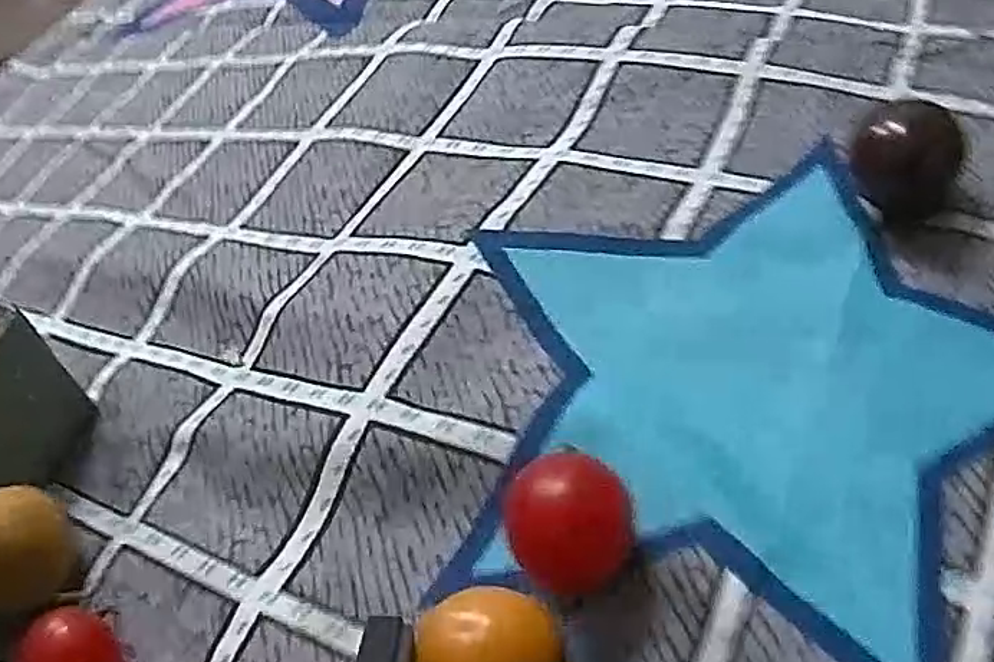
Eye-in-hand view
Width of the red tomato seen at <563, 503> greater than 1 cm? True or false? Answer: true
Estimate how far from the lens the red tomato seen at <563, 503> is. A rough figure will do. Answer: Seen from the camera, the red tomato seen at <563, 503> lies at a depth of 13 cm.
